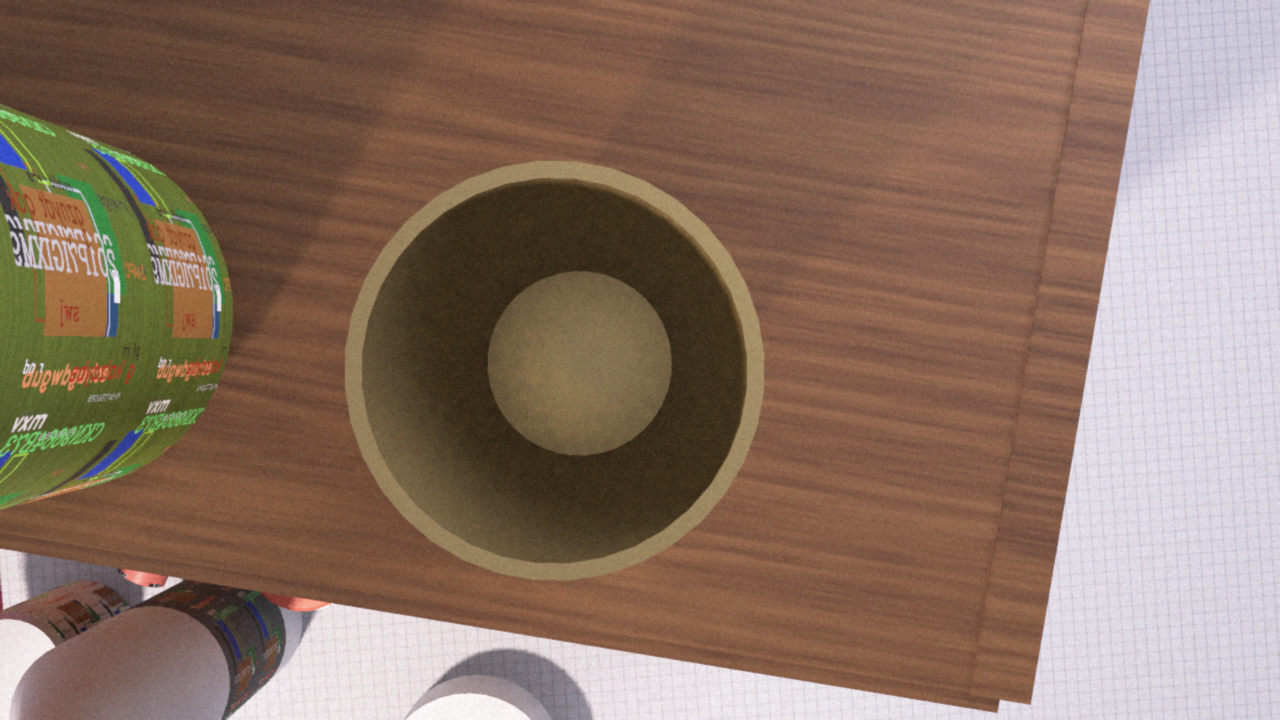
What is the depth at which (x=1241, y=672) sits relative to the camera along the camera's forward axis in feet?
2.89

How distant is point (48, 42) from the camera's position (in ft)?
1.04

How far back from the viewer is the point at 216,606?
761mm

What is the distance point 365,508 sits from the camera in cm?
31.8

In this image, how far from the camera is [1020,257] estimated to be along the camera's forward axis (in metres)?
0.32

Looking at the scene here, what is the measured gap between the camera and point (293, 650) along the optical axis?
0.87 metres

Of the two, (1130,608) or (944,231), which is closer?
(944,231)

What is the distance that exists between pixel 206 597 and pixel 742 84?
22.62 inches

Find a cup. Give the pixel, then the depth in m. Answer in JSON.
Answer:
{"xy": [554, 370], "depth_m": 0.314}

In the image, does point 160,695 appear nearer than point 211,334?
No

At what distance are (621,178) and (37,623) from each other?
68.7cm

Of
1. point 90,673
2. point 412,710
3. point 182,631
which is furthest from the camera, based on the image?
point 412,710

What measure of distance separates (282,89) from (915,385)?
0.572ft

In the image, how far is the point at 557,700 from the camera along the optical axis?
0.88 meters

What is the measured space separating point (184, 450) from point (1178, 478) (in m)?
0.74

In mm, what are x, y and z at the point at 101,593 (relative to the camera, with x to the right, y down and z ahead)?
(-363, 158, 859)

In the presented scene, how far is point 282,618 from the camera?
839 millimetres

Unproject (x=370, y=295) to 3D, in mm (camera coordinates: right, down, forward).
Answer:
(-47, -11, 222)
